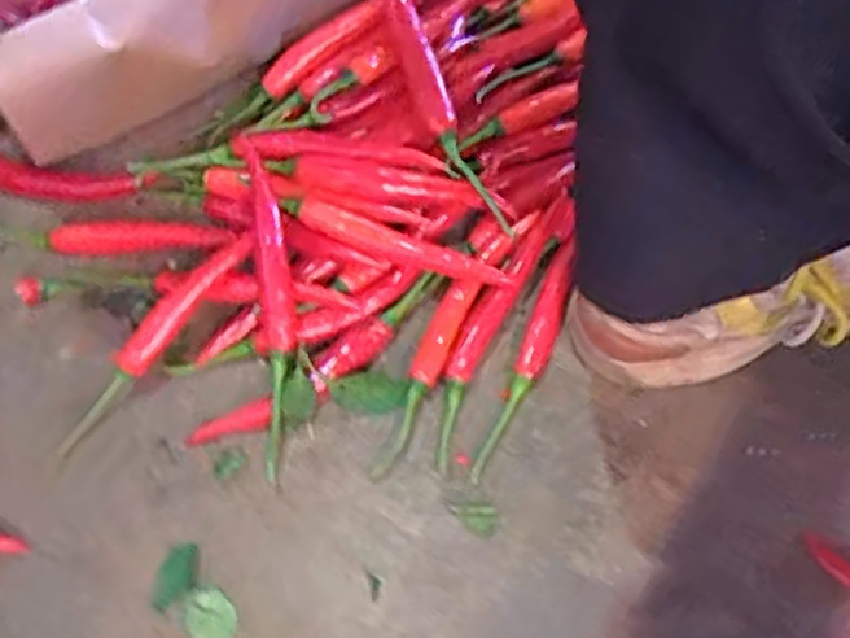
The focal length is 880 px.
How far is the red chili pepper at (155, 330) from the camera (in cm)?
50.7
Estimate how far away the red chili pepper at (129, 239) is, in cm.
55.0
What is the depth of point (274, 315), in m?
0.490
